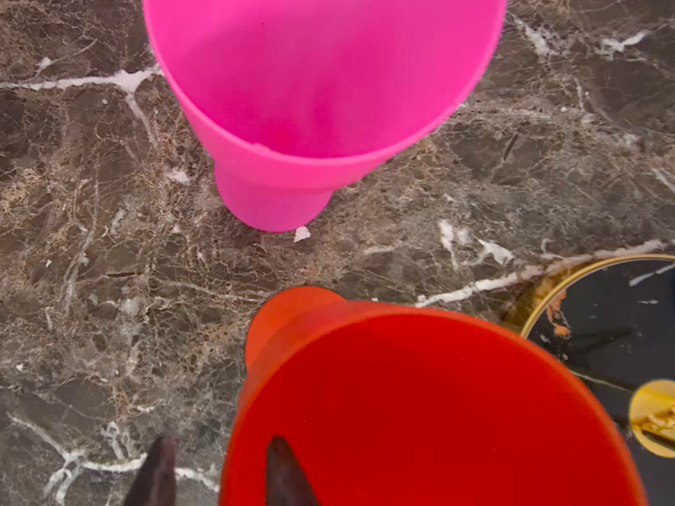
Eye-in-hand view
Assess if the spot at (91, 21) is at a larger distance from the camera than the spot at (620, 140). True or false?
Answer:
false
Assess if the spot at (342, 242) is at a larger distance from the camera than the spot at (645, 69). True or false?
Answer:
false
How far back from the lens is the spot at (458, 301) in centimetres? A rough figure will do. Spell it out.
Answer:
twenty-seven centimetres
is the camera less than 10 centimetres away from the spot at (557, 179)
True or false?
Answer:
false
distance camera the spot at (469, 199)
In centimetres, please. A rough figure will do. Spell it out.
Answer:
twenty-eight centimetres
